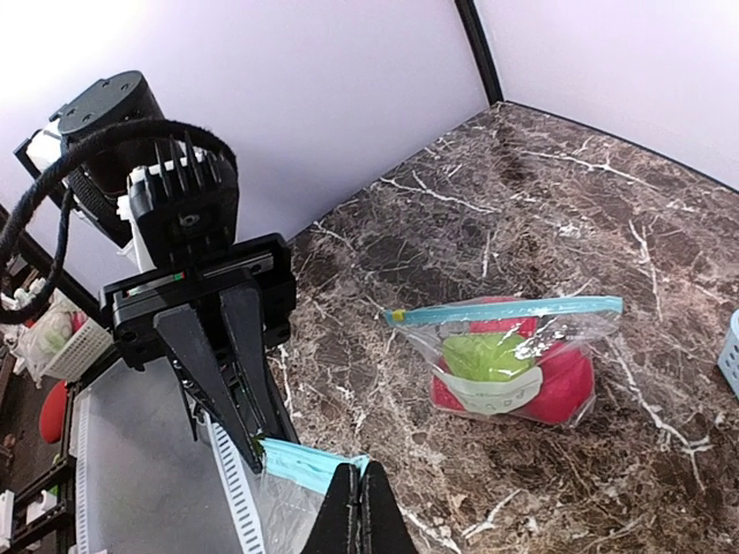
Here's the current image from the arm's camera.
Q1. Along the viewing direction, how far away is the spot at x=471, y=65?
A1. Depth: 32 inches.

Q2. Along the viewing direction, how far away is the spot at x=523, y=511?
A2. Depth: 12 inches.

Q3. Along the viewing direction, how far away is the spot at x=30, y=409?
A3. Depth: 95 inches.

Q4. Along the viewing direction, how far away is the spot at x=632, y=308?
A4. Depth: 15 inches.

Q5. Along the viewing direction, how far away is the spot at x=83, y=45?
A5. Depth: 18 inches.

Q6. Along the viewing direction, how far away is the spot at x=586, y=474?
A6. Depth: 12 inches.

